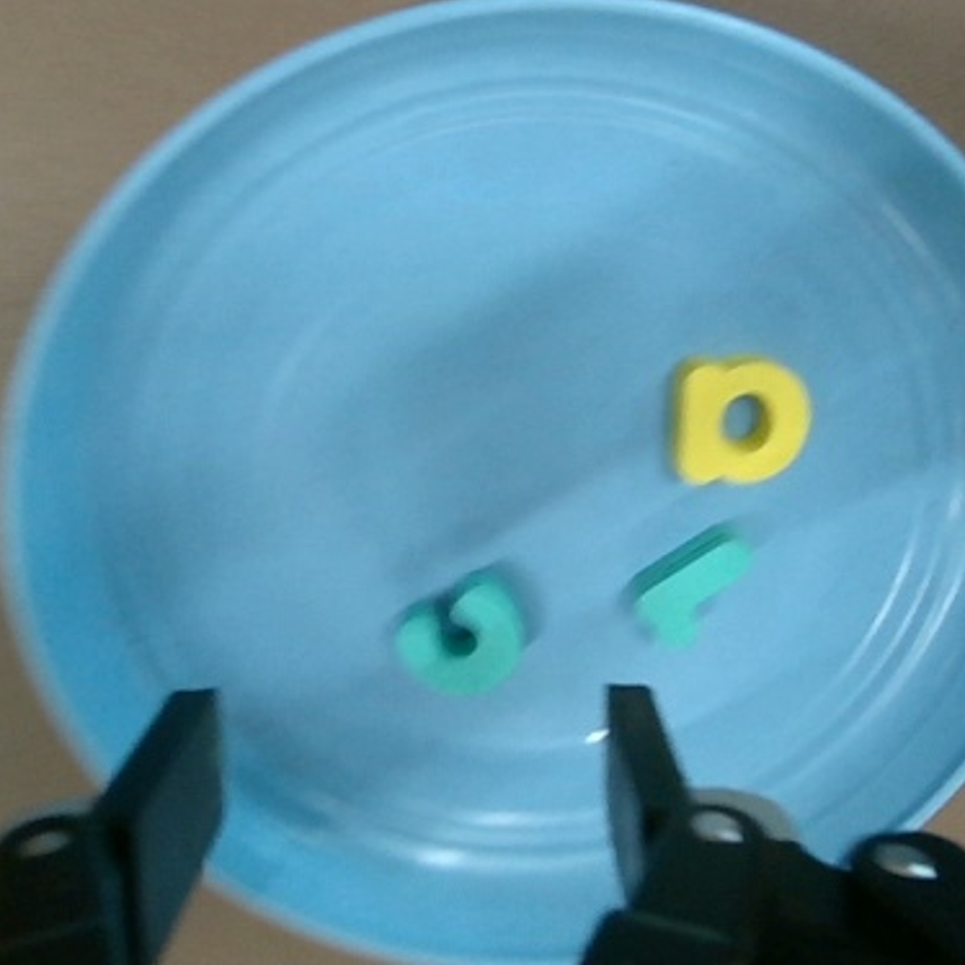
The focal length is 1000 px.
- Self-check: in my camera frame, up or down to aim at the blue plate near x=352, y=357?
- Should be up.
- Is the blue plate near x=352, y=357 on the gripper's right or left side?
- Left, no doubt.
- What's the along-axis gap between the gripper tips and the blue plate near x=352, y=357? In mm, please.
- Roughly 33 millimetres ahead of the tips.
